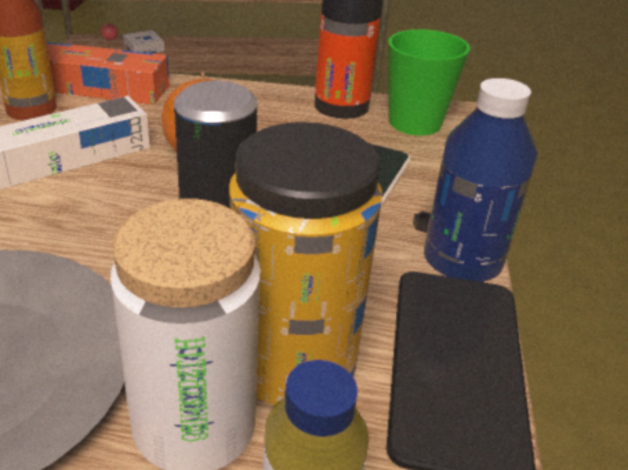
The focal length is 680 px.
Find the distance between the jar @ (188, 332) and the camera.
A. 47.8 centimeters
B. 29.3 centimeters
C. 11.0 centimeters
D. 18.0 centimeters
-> B. 29.3 centimeters
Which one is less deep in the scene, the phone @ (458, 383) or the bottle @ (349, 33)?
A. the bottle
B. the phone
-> B. the phone
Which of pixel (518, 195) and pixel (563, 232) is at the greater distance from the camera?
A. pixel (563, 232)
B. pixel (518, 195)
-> A. pixel (563, 232)
